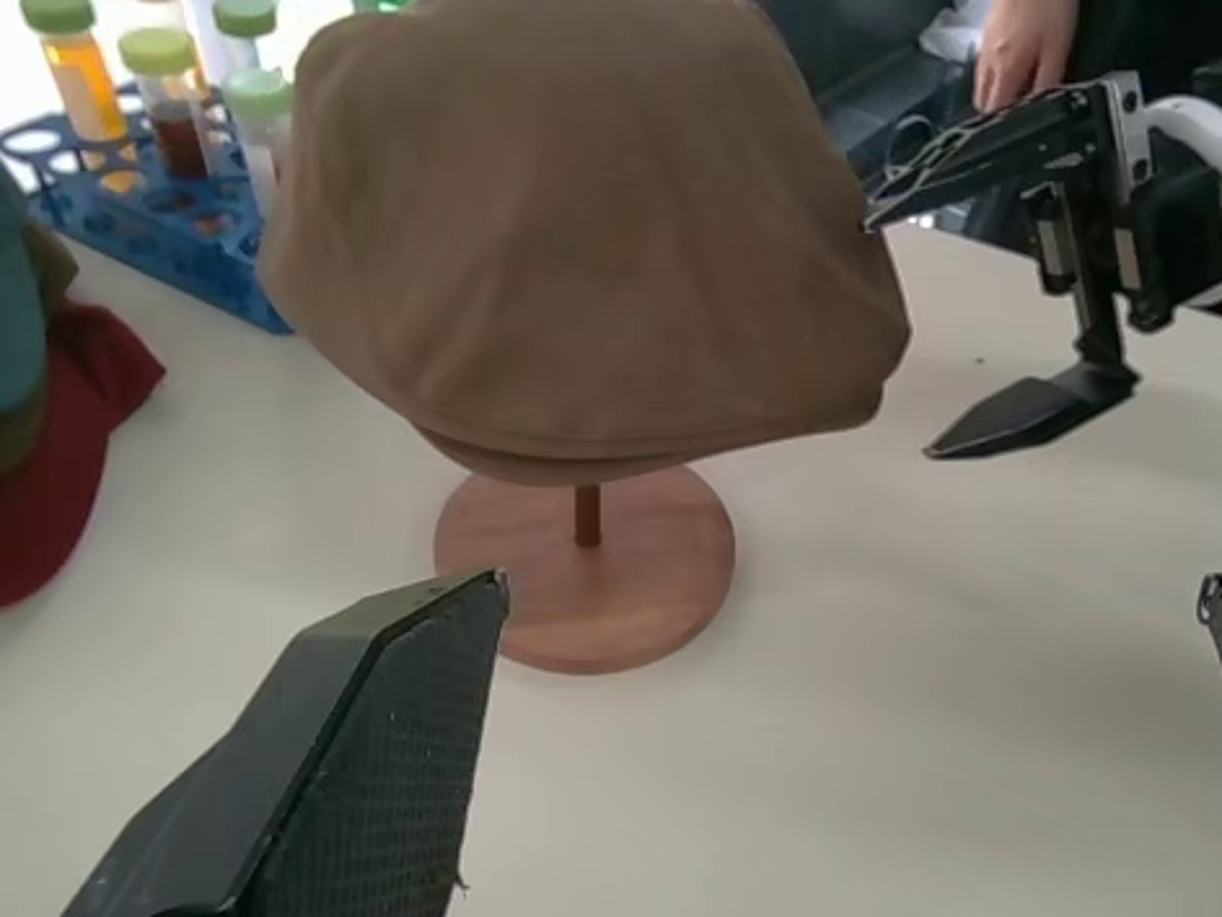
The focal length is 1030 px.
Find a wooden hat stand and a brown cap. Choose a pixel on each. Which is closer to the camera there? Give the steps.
Wooden hat stand: at (622, 568), depth ~ 46.4 cm
Brown cap: at (565, 226), depth ~ 29.0 cm
Compare the depths: 29.0 < 46.4
Closer to the camera: brown cap
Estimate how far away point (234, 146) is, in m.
0.61
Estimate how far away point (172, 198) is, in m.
0.58
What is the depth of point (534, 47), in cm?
28.9
